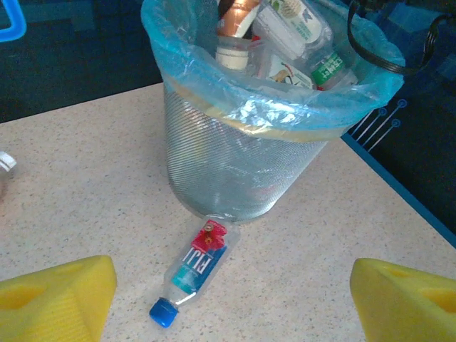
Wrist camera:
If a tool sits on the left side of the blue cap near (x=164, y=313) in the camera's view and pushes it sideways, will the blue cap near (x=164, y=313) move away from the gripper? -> no
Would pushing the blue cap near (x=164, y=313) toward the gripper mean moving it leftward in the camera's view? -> no
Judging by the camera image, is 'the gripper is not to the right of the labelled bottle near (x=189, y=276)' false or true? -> false
